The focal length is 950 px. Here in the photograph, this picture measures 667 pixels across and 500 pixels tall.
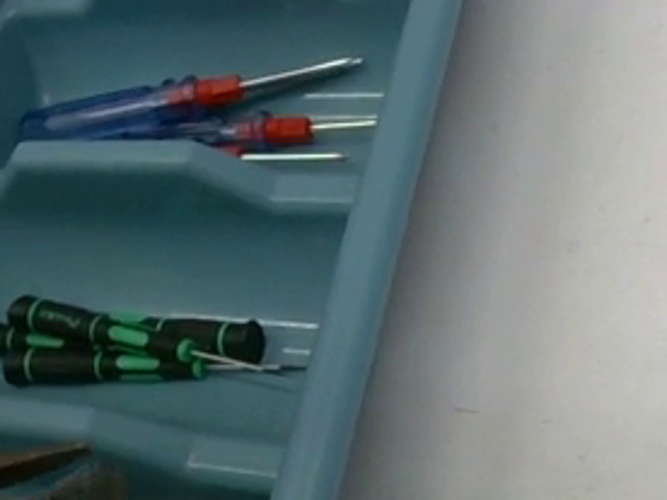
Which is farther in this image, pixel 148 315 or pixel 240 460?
pixel 148 315

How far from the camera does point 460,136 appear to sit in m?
0.457

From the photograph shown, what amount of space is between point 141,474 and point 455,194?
7.43 inches

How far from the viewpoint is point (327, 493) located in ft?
0.952

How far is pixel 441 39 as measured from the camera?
0.373 metres

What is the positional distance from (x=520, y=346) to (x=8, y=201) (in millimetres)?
249

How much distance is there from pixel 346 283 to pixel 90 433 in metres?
0.110

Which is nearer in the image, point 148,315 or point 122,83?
point 148,315

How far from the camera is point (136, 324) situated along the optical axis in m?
0.434

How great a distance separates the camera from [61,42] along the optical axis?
1.763 ft

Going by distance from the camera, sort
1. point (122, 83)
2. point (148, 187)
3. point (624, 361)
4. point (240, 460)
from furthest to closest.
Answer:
point (122, 83)
point (148, 187)
point (624, 361)
point (240, 460)

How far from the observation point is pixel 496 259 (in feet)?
1.360

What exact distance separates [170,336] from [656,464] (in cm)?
21.2

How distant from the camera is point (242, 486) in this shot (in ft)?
1.123

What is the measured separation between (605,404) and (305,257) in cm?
14.0

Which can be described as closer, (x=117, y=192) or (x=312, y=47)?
(x=117, y=192)

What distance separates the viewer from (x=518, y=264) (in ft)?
1.343

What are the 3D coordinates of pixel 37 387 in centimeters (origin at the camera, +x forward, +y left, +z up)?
(45.3, 13.8, -6.5)

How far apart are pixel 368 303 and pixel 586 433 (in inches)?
4.27

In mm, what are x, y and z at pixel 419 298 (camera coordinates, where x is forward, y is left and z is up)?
(417, -38, -22)

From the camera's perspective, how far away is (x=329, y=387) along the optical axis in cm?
30.5

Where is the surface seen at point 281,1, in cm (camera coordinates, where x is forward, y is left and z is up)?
(47.4, 2.4, 11.9)

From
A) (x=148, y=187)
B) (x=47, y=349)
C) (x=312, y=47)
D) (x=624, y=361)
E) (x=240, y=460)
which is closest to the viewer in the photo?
(x=240, y=460)
